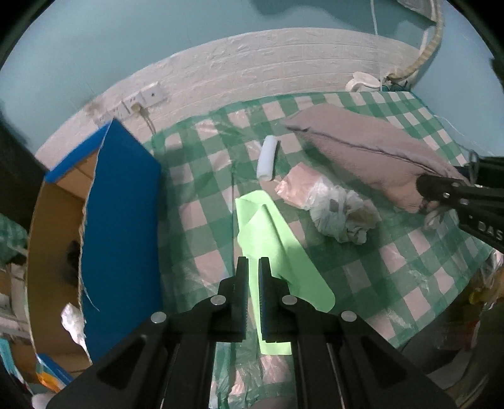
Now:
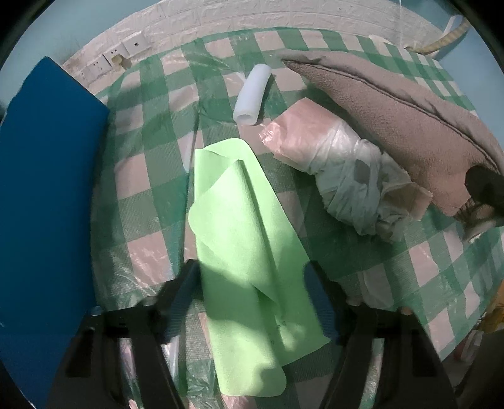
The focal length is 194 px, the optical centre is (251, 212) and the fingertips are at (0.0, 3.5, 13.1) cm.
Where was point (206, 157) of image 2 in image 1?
[243, 203]
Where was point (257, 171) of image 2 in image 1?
[275, 210]
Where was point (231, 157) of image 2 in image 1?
[259, 202]
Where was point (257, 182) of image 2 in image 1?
[275, 217]
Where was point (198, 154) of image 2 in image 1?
[238, 201]
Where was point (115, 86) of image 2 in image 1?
[157, 142]
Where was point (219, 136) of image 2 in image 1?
[249, 189]
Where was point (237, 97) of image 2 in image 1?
[257, 161]
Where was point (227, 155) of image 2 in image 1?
[256, 202]
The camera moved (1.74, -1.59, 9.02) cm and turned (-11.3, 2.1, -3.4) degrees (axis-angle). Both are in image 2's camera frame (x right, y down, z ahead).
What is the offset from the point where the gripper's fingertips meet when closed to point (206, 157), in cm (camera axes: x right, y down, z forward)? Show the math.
In image 1: (243, 203)
Lens distortion: too large to triangulate
Depth ≈ 13.7 cm
Right of the camera ≈ -3.3 cm
Down from the camera ≈ -4.1 cm
From the fingertips = (right, down, depth) − fingertips = (-3.3, -4.1, 13.7) − (0.0, 3.5, 13.1) = (-3.3, -7.6, 0.6) cm
Between the fingers? no
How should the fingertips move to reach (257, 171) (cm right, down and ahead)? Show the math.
In image 1: (275, 210)
Lens distortion: small
Without the rotation = (275, 210) rotated by (11.3, -2.1, 3.4) degrees = (269, 173)
Parallax in x = 269 − 257 = 12 px
Pixels from centre = 269 − 251 = 18 px
Depth = (focal length × move right − pixels from centre × move ahead) ÷ parallax = (194 × 1.74 − 18 × 9.02) ÷ 12 = (337.56 − 162.36) ÷ 12 = 175.2 ÷ 12 = 14.6 cm
Right of the camera = (x − centre x) × depth ÷ focal length = (257 − 251) × 14.6 ÷ 194 = 0.5 cm
Down from the camera = (y − centre y) × depth ÷ focal length = (171 − 212) × 14.6 ÷ 194 = -3.1 cm
From the fingertips = (right, down, depth) − fingertips = (0.5, -3.1, 14.6) − (0.0, 3.5, 13.1) = (0.5, -6.6, 1.5) cm
Between the fingers? no
